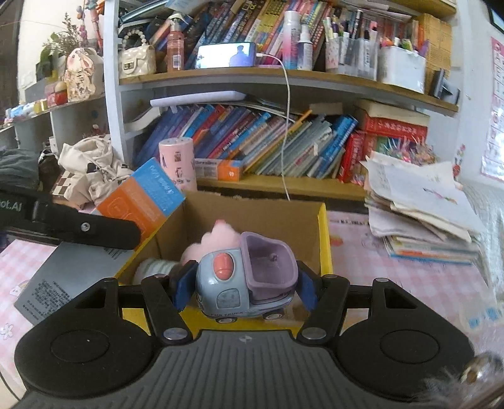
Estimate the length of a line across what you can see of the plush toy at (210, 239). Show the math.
True span ≈ 8.1 cm
Endpoints: (185, 249), (235, 230)
Apparent span = √((235 - 185)² + (249 - 230)²) = 53 px
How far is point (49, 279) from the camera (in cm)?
9.7
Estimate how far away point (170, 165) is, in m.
0.499
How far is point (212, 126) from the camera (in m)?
0.603
